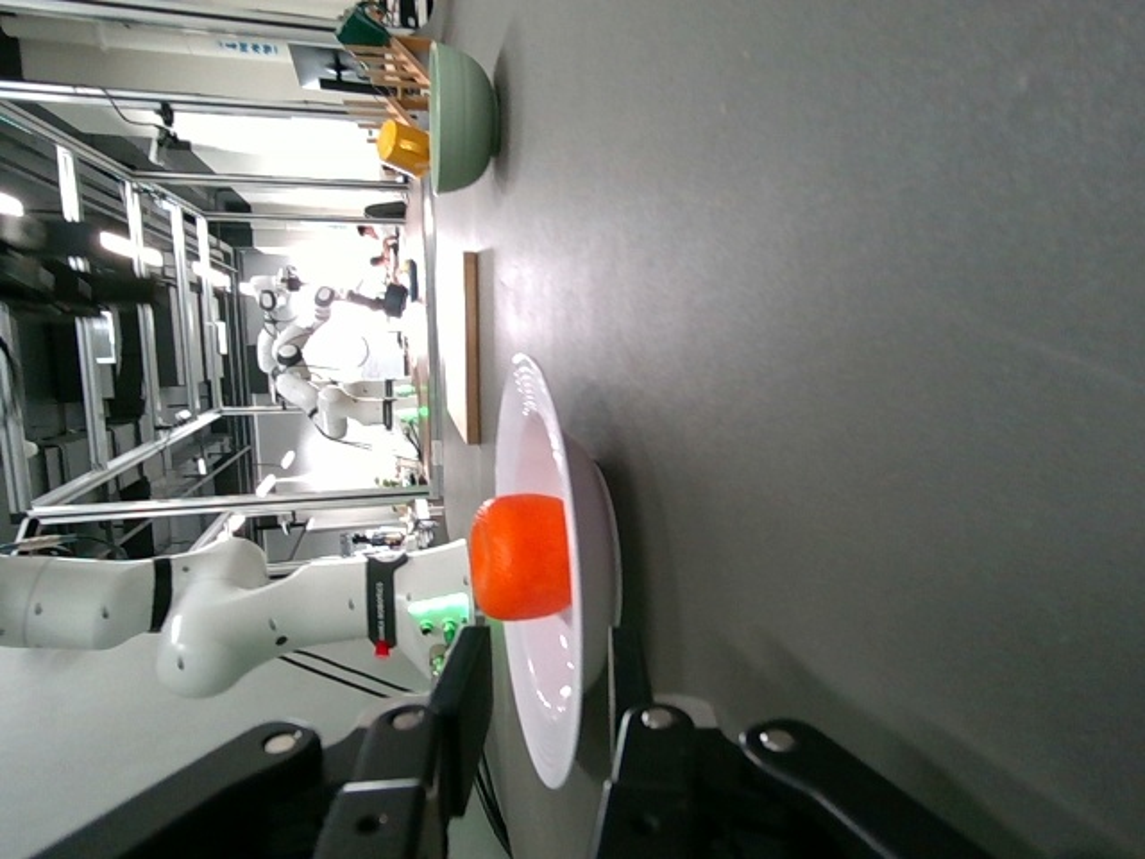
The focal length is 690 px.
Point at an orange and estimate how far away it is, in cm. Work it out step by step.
Pixel: (523, 555)
Opposite edges: (516, 494), (522, 619)
Size in the image = √((522 − 516)² + (619 − 494)²) = 125 px
Physical size ≈ 6.3 cm
Depth = focal length × physical size / size in the image = 690 × 6.3 / 125 = 34.8 cm
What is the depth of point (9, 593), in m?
0.80
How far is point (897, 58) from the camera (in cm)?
14.0
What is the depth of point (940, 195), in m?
0.13
